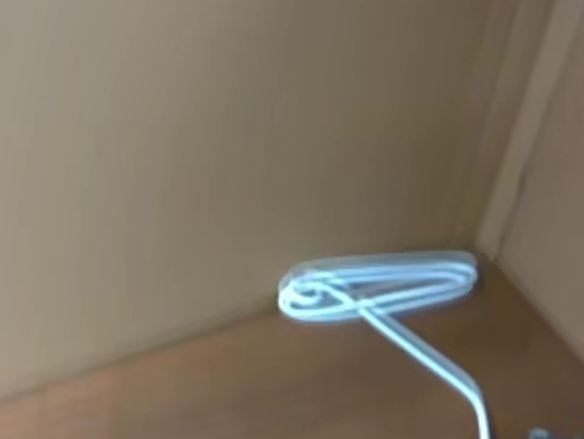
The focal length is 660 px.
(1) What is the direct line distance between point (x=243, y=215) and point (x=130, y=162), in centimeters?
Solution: Around 13.3 centimeters
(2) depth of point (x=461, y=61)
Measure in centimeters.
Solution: Around 58.6 centimeters
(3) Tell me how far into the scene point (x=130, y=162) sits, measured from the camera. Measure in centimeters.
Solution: Around 49.9 centimeters
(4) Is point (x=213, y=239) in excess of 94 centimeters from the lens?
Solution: No
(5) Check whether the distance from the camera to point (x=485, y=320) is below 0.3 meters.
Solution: No
